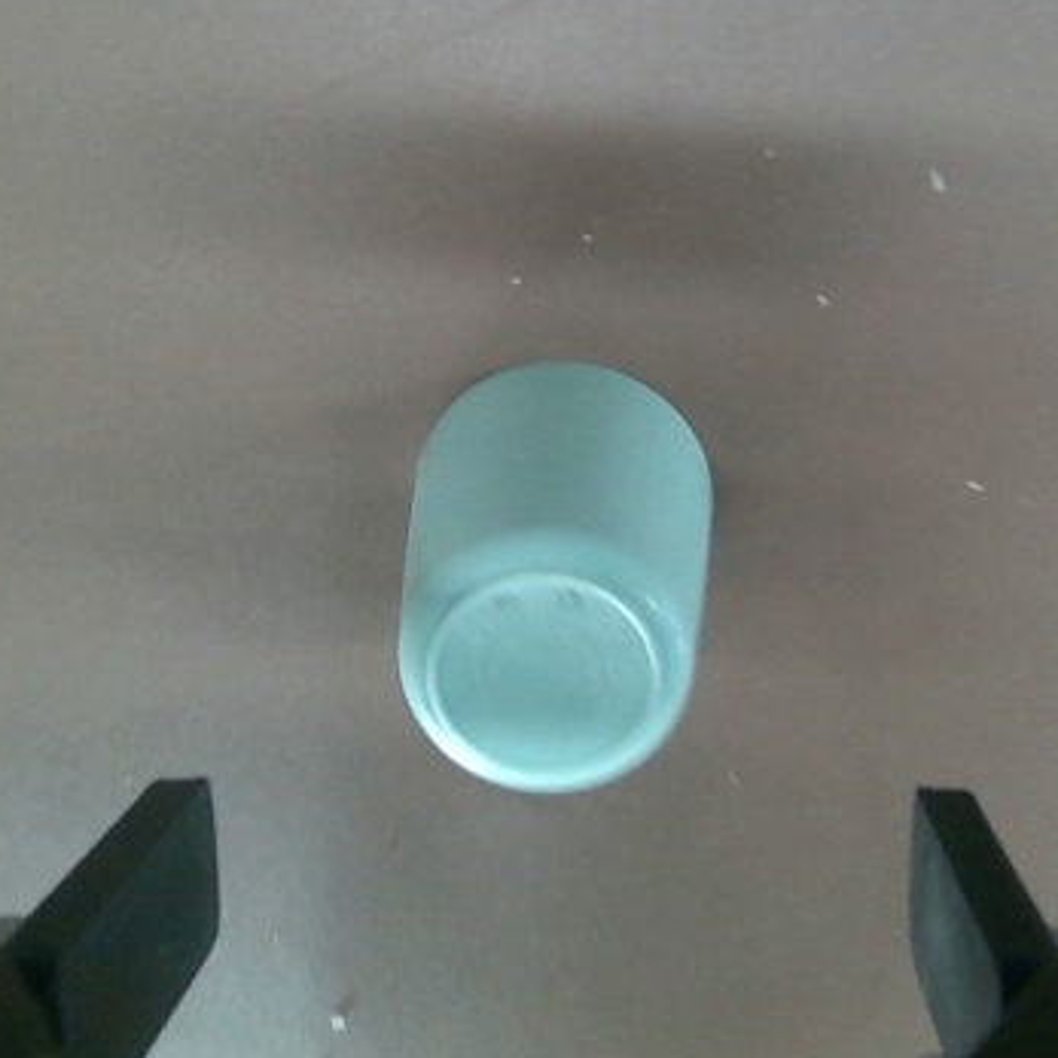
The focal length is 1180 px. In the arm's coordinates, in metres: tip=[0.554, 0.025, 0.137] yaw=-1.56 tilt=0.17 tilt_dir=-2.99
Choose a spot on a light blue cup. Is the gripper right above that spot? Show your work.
Light blue cup: at (556, 577)
Going straight down, the gripper lands at: (585, 621)
Gap right in the image ≈ -0.005 m
Gap up in the image ≈ 0.009 m
Image right, in the arm's axes = (cos(yaw), sin(yaw)) = (cos(-1.56), sin(-1.56)) = (0.011, -1.000)
Image up, in the arm's axes = (-sin(yaw), cos(yaw)) = (1.000, 0.011)
Move = gap right · image right + gap up · image up = -0.005 · (0.011, -1.000) + 0.009 · (1.000, 0.011) = (0.009, 0.005) m
Goal = tip + move = (0.554, 0.025) + (0.009, 0.005) = (0.563, 0.030) m
Distance to move = √(0.009² + 0.005²) = 0.010 m
Lined up (within 0.02 m)? 0.010 < 0.02, so yes
